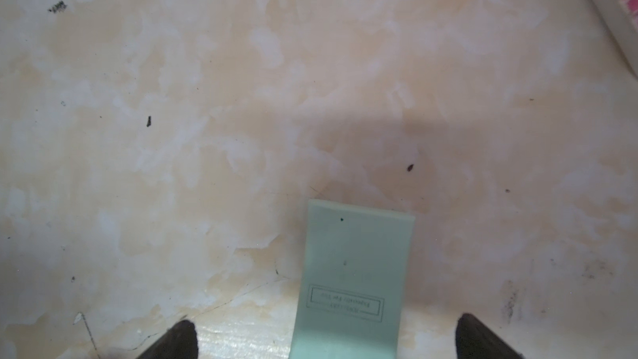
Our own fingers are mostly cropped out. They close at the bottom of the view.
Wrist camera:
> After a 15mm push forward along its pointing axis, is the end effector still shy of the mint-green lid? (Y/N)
Y
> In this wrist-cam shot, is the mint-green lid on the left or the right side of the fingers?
right
